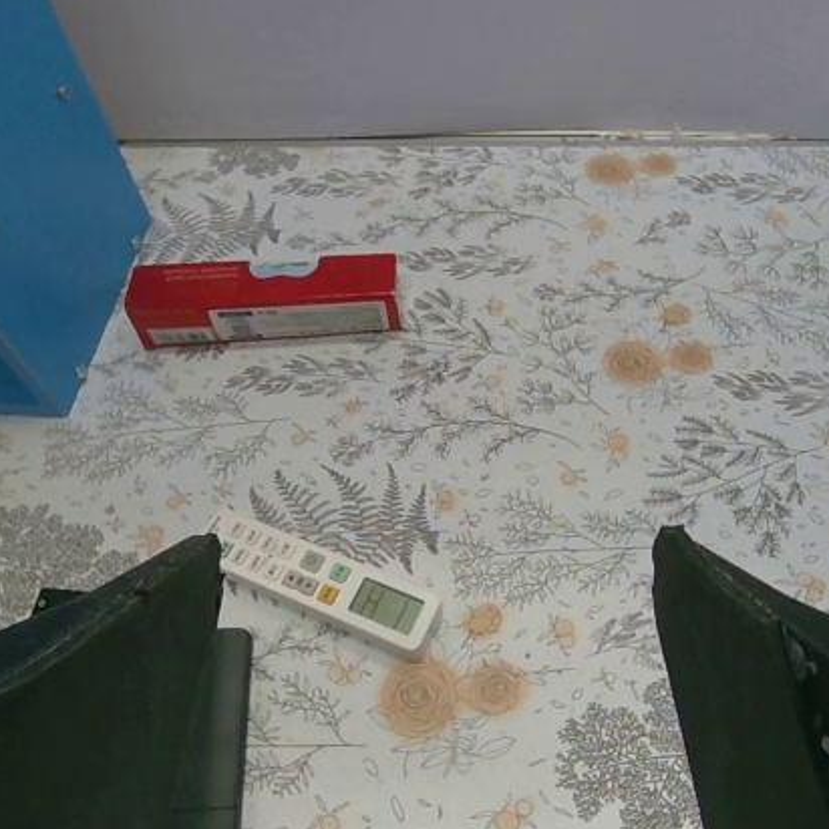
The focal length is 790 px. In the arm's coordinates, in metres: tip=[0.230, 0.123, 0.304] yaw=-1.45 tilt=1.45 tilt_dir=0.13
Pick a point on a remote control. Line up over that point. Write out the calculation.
Remote control: at (343, 590)
Spot straight below the gripper: (480, 809)
Gap right in the picture ≈ -0.074 m
Gap up in the picture ≈ 0.111 m
Picture right, in the arm's axes = (cos(yaw), sin(yaw)) = (cos(-1.45), sin(-1.45)) = (0.121, -0.993)
Picture up, in the arm's axes = (-sin(yaw), cos(yaw)) = (0.993, 0.121)
Move = gap right × picture right + gap up × picture up = -0.074 × (0.121, -0.993) + 0.111 × (0.993, 0.121) = (0.101, 0.087) m
New position = tip + move = (0.230, 0.123) + (0.101, 0.087) = (0.331, 0.210) m
Length of the move = √(0.101² + 0.087²) = 0.133 m
Lined up before moving (within 0.02 m)? 0.133 ≥ 0.02, so no
